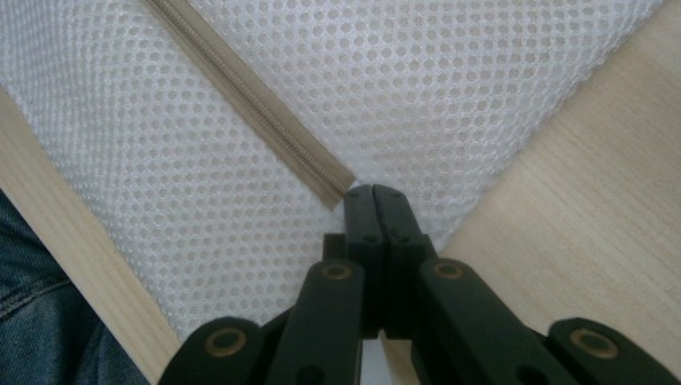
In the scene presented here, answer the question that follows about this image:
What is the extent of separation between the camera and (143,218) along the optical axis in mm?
118

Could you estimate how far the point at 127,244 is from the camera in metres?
0.120

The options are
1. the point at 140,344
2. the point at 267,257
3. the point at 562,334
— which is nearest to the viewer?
the point at 562,334

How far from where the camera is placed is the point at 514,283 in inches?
4.27

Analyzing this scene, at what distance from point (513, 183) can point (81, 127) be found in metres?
0.150

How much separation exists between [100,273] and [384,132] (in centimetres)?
11.7

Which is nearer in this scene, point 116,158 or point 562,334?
point 562,334

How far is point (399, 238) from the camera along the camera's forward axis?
2.75 inches

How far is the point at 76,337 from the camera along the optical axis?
19.5 centimetres

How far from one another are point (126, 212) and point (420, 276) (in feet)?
0.342

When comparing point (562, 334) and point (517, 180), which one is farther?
point (517, 180)

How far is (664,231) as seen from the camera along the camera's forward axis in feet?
0.337

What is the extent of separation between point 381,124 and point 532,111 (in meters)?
0.046

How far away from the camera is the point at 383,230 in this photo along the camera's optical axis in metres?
0.074

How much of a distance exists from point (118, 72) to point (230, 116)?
0.043m

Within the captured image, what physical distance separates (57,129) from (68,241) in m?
0.043

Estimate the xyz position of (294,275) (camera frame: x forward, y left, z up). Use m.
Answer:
(0.098, 0.013, -0.023)

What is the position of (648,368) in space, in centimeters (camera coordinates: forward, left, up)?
(4.7, -4.2, -2.4)

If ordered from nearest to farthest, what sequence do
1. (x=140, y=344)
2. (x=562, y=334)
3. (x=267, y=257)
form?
(x=562, y=334) → (x=267, y=257) → (x=140, y=344)

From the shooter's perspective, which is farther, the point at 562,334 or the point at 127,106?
the point at 127,106

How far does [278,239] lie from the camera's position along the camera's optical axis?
10.7cm

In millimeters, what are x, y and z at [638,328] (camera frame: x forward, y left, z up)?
(103, -88, -40)

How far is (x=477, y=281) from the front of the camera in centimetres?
6.2
